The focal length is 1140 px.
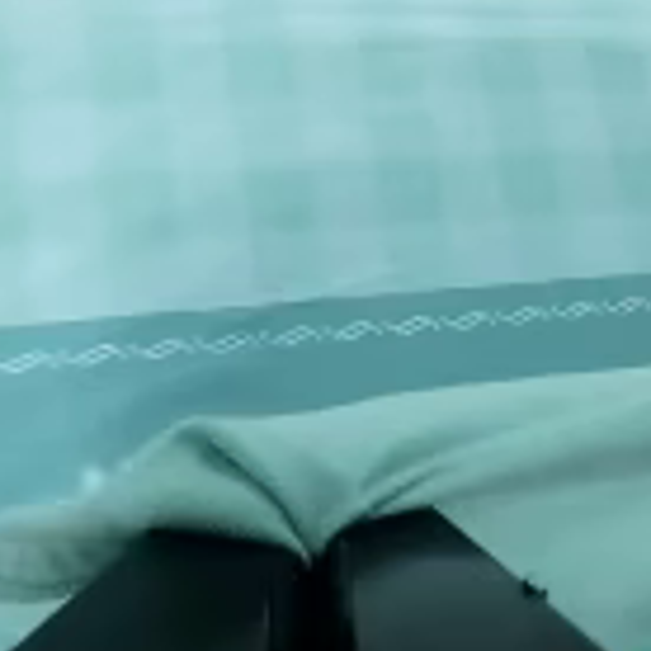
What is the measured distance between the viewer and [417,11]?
0.673 meters

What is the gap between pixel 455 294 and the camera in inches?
24.76

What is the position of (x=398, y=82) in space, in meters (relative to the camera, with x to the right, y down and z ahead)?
(0.042, -0.141, 0.656)

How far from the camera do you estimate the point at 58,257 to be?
57.1cm

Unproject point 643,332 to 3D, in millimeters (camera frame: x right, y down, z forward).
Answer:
(185, 4, 660)

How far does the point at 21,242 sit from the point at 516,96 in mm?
303

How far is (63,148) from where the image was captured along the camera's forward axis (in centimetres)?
58.9

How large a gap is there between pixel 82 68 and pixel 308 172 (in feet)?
0.439

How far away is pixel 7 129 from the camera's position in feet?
1.909

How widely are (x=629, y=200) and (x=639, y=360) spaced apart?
9.9 cm

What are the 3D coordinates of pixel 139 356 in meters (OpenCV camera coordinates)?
(-0.093, 0.015, 0.568)

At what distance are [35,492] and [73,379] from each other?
0.057 m

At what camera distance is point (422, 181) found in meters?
0.642

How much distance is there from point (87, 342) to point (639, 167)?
0.349 meters

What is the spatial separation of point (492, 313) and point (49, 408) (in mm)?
246

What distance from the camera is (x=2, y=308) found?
1.823 ft

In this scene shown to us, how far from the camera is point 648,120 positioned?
69.8 cm

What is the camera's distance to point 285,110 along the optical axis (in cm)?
63.1
